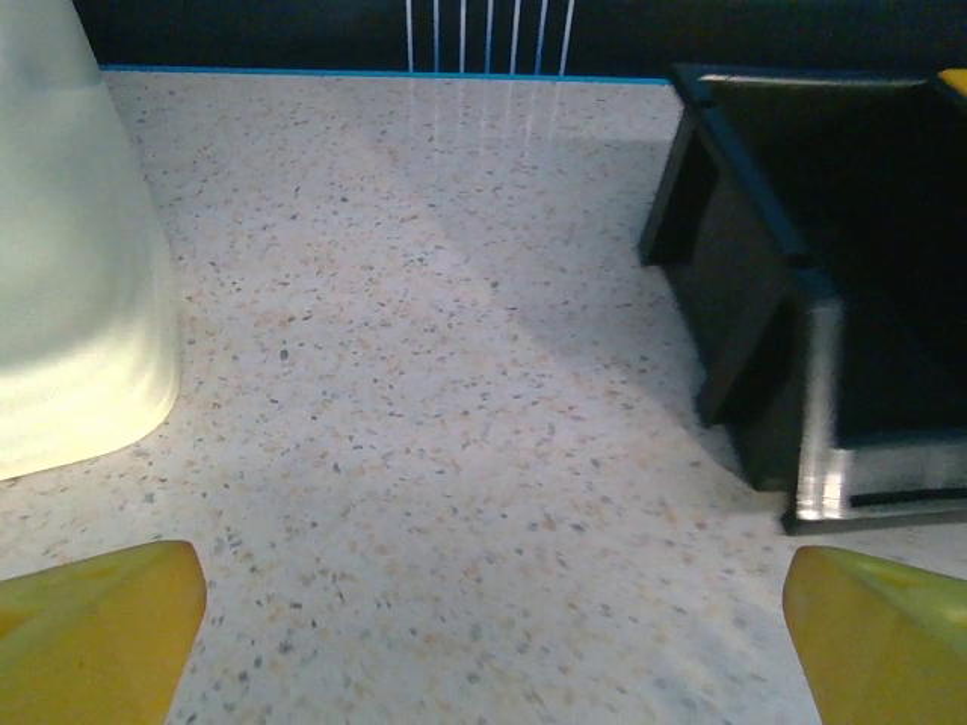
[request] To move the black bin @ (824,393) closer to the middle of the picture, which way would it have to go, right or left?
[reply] Left.
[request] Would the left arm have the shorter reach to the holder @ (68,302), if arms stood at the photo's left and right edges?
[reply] Yes.
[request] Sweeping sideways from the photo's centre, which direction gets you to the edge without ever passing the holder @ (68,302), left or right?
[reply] Right.
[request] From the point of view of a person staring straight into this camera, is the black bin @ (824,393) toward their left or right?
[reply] Left.
